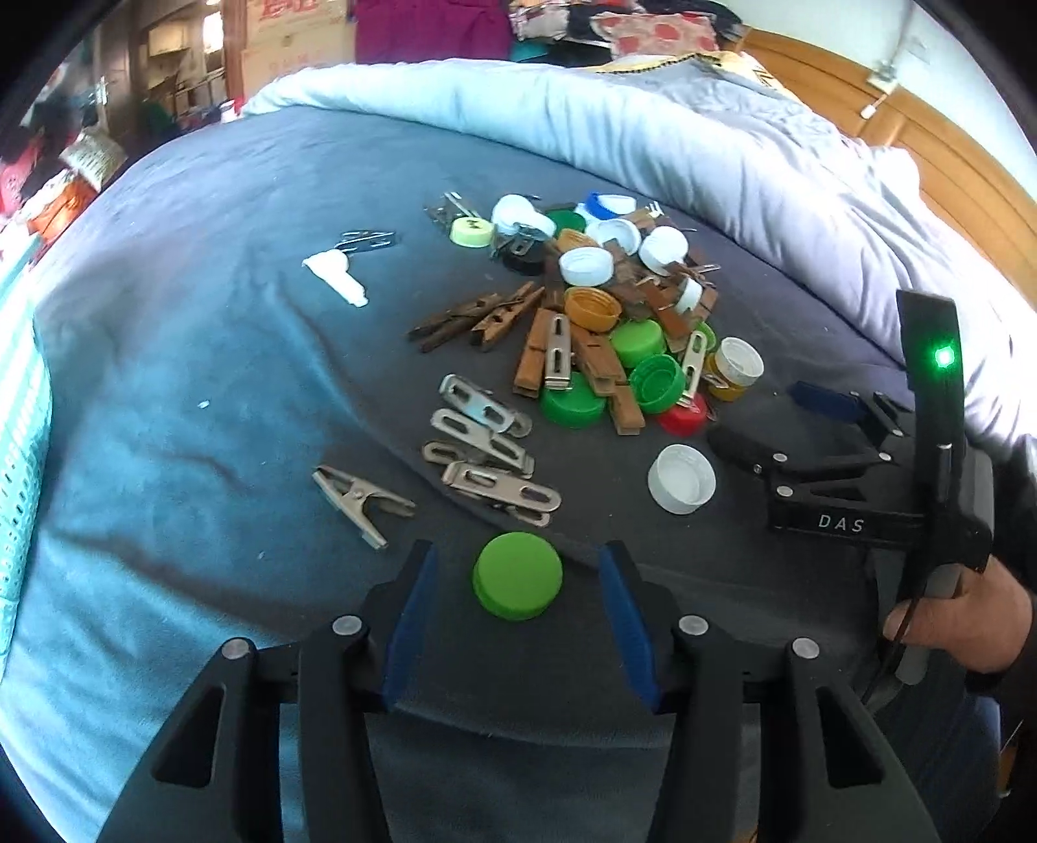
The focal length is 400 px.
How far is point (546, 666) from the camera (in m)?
0.117
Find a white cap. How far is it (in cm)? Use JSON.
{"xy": [682, 478], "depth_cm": 16.5}
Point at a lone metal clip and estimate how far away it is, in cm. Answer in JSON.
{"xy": [360, 497], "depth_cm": 13.3}
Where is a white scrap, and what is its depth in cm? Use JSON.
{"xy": [334, 276], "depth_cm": 20.6}
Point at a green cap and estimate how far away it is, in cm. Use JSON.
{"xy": [517, 574], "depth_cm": 12.4}
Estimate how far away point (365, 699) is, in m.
0.060
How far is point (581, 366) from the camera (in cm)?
18.5
